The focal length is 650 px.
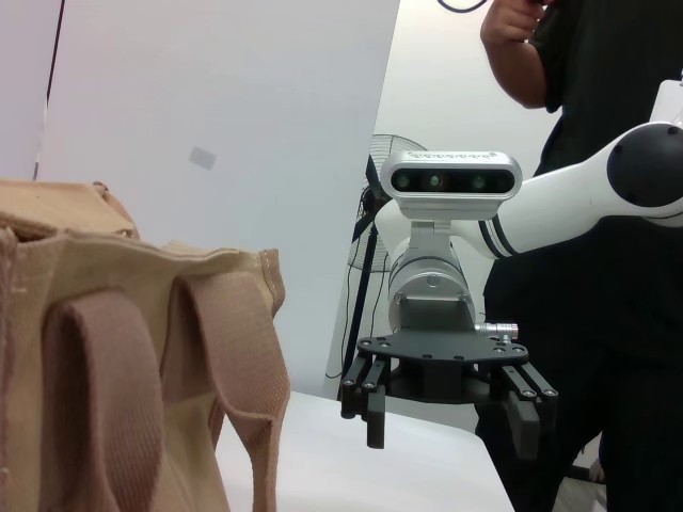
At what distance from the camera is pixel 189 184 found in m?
0.824

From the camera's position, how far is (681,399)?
821 mm

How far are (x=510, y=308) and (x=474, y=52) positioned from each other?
1.466 metres

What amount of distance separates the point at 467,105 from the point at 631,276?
1.482 meters

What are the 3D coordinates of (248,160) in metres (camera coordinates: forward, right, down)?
(0.819, -0.109, -0.124)

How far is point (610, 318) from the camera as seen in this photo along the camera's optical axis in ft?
2.758

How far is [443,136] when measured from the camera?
87.03 inches

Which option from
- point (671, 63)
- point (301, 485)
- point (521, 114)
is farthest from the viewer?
point (521, 114)

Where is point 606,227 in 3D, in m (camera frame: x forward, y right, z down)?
(0.818, 0.340, -0.039)

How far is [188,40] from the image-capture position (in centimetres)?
80.7

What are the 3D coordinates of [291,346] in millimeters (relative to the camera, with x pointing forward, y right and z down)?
(850, -56, 115)

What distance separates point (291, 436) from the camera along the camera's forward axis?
689 mm

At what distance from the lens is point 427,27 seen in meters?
2.167

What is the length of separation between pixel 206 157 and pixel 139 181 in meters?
0.091

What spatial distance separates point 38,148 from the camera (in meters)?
0.819

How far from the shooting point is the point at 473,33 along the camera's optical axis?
7.108ft

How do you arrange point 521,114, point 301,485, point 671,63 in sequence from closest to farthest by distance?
1. point 301,485
2. point 671,63
3. point 521,114

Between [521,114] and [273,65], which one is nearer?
[273,65]

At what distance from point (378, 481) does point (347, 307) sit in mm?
1823

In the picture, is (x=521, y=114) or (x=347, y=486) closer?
(x=347, y=486)

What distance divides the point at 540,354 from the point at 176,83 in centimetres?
60.7

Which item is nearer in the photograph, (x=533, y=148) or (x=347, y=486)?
(x=347, y=486)

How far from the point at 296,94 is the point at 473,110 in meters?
1.510
